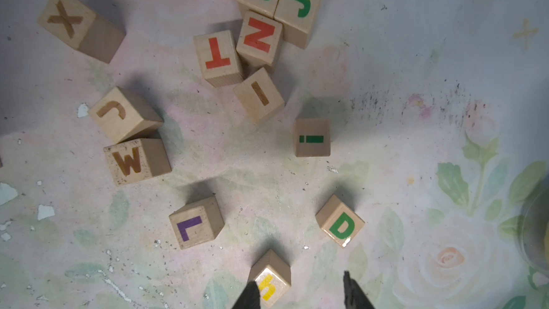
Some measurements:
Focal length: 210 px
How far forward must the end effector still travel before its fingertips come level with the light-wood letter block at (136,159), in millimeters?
Roughly 87 mm
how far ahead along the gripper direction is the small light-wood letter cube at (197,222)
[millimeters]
Roughly 74 mm
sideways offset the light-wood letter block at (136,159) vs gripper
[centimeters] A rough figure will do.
Left: 13 cm
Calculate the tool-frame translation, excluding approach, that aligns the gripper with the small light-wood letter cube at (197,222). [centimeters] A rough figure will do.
Left: 8 cm, then down: 3 cm
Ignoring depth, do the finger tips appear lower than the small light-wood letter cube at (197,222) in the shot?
Yes
